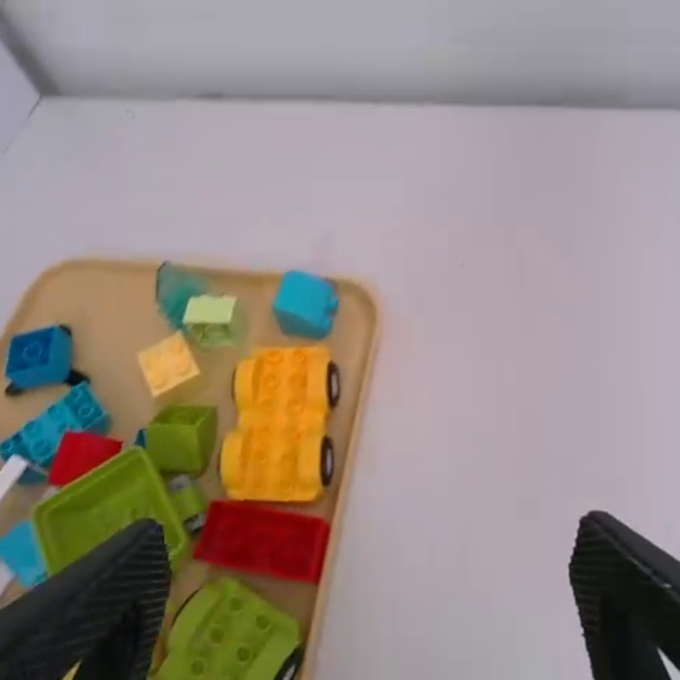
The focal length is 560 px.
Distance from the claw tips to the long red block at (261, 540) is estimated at 20.9 cm.
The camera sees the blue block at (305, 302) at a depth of 35.6 cm.
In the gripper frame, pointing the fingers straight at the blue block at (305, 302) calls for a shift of 4.2 cm to the left and 5.9 cm down.
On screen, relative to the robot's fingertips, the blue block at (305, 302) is higher.
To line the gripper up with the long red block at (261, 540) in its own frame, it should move 5.6 cm to the left and 14.4 cm down.
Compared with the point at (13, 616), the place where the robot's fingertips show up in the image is higher.
